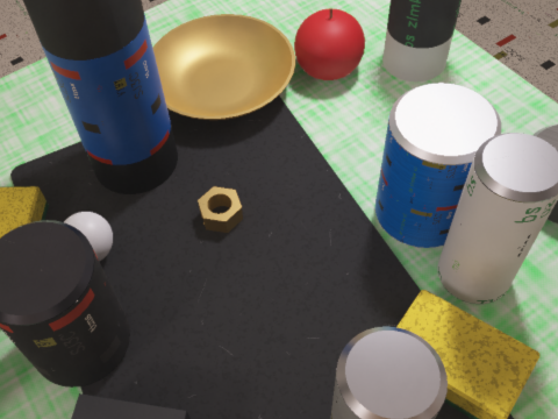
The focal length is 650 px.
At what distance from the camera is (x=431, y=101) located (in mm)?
456

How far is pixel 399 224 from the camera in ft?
1.638

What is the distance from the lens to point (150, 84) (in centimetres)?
48.1

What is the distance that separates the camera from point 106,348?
0.432 metres

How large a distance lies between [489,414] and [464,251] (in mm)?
105

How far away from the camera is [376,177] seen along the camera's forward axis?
1.834 feet

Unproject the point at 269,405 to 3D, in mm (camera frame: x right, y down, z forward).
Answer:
(-7, 135, 443)

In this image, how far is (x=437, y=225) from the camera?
48.6 cm

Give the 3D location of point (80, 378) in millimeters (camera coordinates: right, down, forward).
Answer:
(-137, 118, 439)

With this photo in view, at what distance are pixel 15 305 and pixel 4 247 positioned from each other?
44mm

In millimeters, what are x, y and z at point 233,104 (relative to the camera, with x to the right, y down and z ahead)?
(-43, -98, 606)

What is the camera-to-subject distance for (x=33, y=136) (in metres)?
0.600

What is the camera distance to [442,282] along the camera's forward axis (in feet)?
1.613

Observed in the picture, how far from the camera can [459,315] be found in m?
0.451
